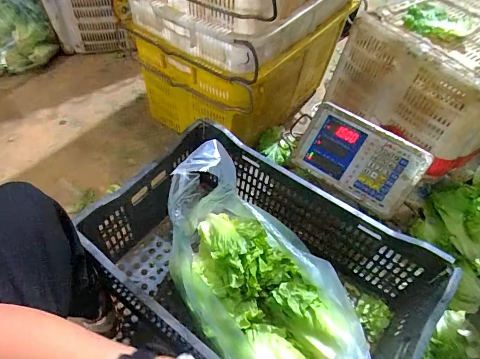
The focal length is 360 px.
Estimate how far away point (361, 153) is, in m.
0.723
